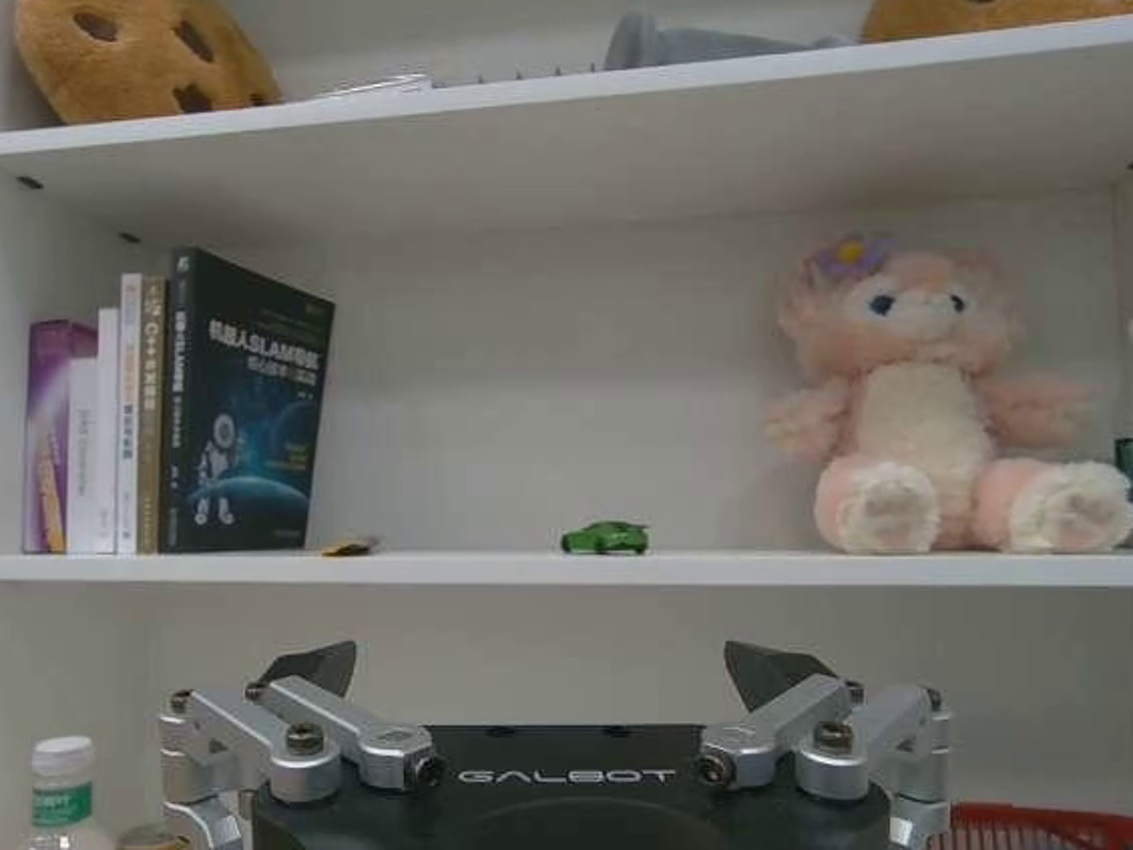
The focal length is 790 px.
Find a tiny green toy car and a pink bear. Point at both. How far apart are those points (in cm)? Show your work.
Tiny green toy car: pixel (603, 535), depth ≈ 58.1 cm
Pink bear: pixel (902, 334), depth ≈ 61.7 cm
Difference in the image plane ≈ 28.6 cm
Depth difference = 61.7 - 58.1 = 3.6 cm
Total distance = √(difference in the image plane² + depth difference²) = √(28.6² + 3.6²) = 28.8 cm
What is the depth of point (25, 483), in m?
0.686
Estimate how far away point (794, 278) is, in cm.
69.7
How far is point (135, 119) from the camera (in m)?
0.655
